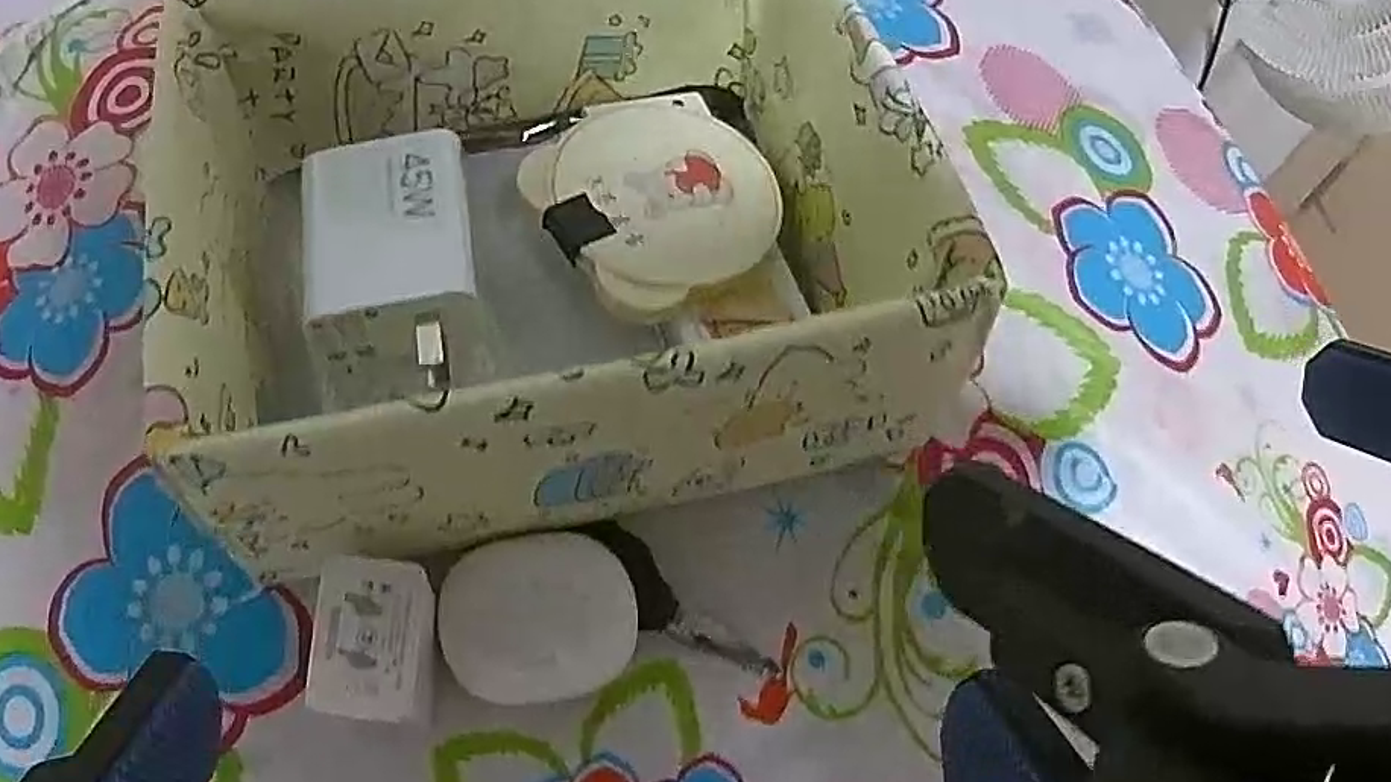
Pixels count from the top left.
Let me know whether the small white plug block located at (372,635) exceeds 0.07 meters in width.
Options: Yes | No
No
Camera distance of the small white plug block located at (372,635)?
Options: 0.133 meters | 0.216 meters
0.216 meters
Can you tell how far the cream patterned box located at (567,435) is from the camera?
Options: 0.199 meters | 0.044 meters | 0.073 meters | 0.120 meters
0.199 meters
